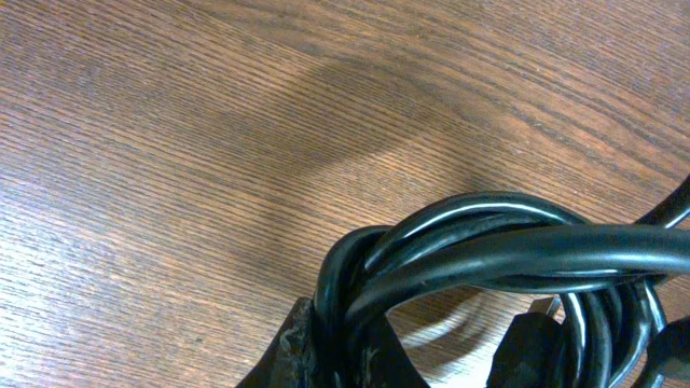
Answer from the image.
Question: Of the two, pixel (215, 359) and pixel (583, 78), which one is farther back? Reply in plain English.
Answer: I'd go with pixel (583, 78).

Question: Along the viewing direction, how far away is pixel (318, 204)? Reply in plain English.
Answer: 14.6 centimeters.

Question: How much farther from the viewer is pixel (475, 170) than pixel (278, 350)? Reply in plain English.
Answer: The gap is 9.0 centimeters.

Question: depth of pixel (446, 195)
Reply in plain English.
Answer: That's 15.4 centimeters.

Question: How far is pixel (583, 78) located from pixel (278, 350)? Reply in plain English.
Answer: That's roughly 17.9 centimeters.

